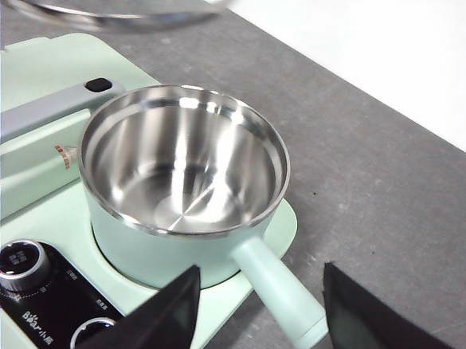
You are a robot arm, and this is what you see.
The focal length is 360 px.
### How far do I shift left or right to line up with the dial seen at column 25, row 266?
The sideways correction needed to align the end effector with the dial seen at column 25, row 266 is 167 mm to the left.

### Project the fingertip-to-dial seen at column 25, row 266 vector onto the approach axis: how long is it?
Measured along the approach axis, the fingertips are short of the dial seen at column 25, row 266 by 114 mm.

